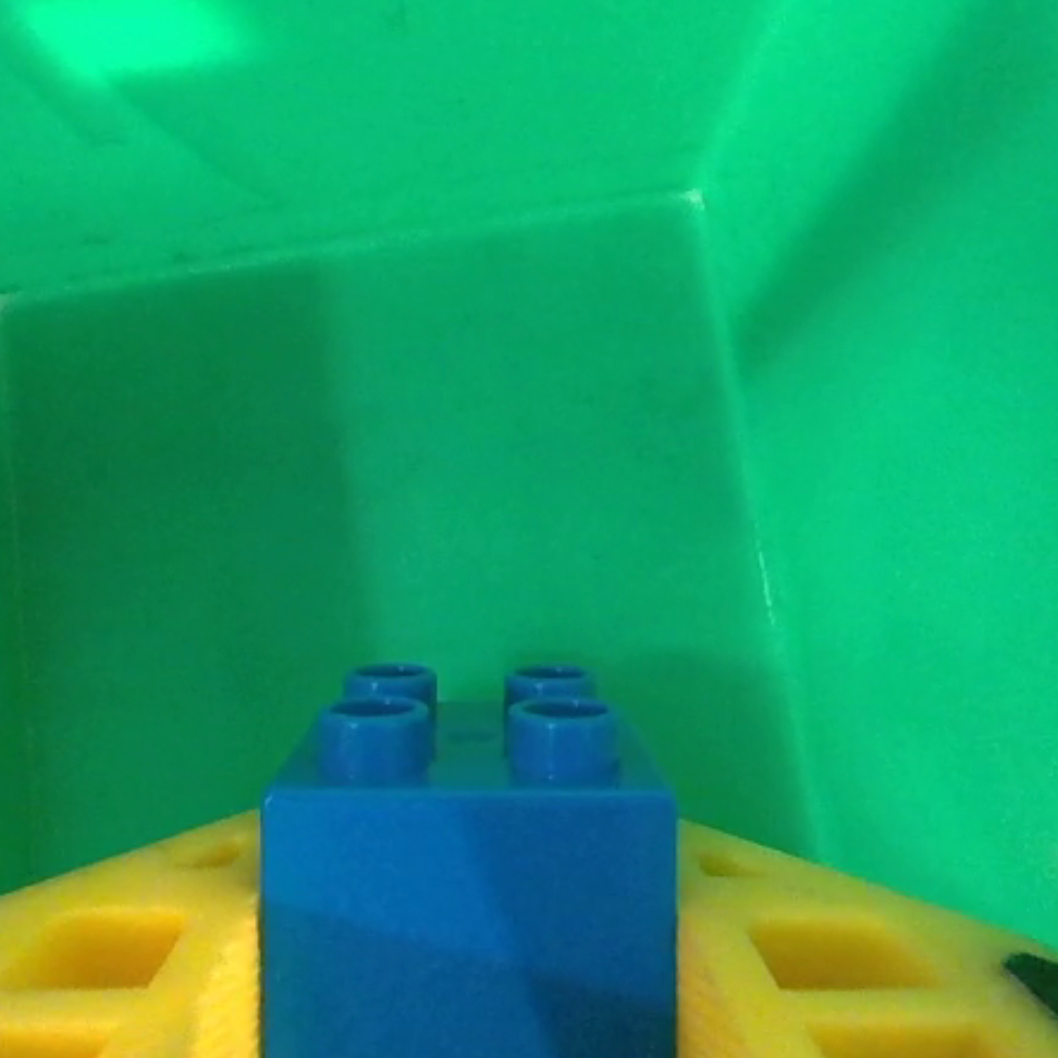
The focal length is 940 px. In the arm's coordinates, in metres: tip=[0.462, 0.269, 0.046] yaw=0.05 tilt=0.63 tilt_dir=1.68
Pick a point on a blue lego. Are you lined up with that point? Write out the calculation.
Blue lego: pixel (466, 877)
Where the gripper would land if it went straight down: (471, 864)
Gap right in the picture ≈ 0.001 m
Gap up in the picture ≈ 0.003 m
Picture right, in the arm's axes = (cos(yaw), sin(yaw)) = (cos(0.05), sin(0.05)) = (0.999, 0.050)
Picture up, in the arm's axes = (-sin(yaw), cos(yaw)) = (-0.050, 0.999)
Move = gap right × picture right + gap up × picture up = 0.001 × (0.999, 0.050) + 0.003 × (-0.050, 0.999) = (0.001, 0.003) m
New position = tip + move = (0.462, 0.269) + (0.001, 0.003) = (0.463, 0.272) m
Distance to move = √(0.001² + 0.003²) = 0.003 m
Lined up (within 0.02 m)? 0.003 < 0.02, so yes
